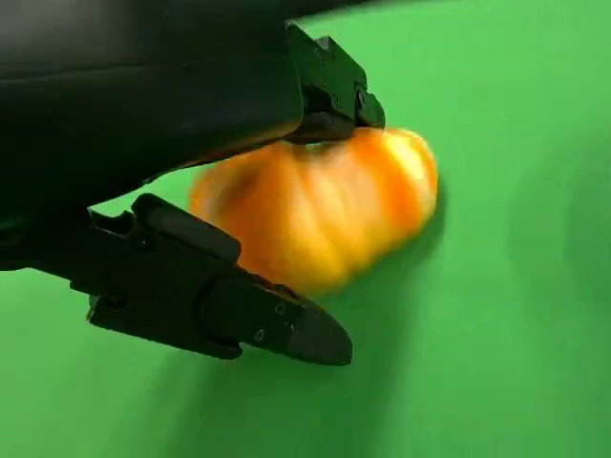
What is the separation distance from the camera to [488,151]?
17.5 cm

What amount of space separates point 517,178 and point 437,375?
9.3 cm

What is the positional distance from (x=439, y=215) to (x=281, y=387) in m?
0.092

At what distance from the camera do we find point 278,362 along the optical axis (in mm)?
134

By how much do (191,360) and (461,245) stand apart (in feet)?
0.374

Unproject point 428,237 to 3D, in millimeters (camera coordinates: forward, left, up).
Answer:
(151, -47, -3)

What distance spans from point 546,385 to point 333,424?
0.061 metres

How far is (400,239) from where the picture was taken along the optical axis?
13.8cm

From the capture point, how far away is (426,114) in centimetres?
21.4

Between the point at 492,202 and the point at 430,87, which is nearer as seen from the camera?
the point at 492,202

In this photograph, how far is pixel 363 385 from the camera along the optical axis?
11.8cm

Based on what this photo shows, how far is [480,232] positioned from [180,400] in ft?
0.423

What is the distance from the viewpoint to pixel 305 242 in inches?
4.83

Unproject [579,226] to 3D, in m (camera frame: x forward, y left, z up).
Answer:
(0.132, -0.095, 0.001)

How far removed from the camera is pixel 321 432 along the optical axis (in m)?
0.113

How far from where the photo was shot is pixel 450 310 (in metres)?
0.126

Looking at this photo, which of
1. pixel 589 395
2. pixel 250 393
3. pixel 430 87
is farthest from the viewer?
pixel 430 87

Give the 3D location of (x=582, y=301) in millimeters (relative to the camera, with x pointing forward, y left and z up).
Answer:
(114, -83, -22)

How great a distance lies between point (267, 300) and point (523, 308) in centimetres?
8.2

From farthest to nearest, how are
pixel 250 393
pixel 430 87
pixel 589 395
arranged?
pixel 430 87 > pixel 250 393 > pixel 589 395

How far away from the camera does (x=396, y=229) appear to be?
135mm

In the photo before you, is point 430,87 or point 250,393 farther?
point 430,87

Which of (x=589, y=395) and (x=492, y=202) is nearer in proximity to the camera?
(x=589, y=395)
